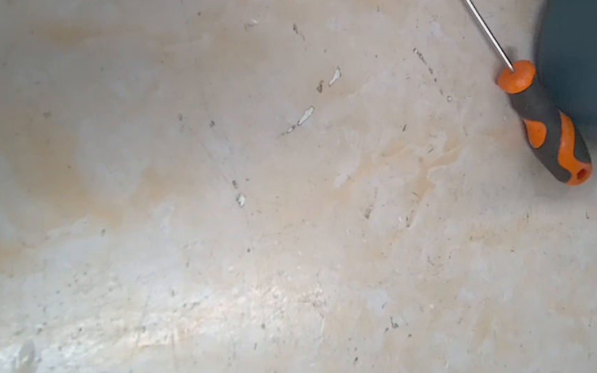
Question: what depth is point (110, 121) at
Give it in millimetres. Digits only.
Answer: 164

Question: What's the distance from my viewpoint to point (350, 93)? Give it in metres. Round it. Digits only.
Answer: 0.21

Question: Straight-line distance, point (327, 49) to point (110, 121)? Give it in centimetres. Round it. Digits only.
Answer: 9

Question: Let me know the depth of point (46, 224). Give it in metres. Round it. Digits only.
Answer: 0.16

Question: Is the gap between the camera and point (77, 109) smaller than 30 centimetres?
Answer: Yes.

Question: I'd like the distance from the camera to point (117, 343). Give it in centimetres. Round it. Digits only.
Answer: 18

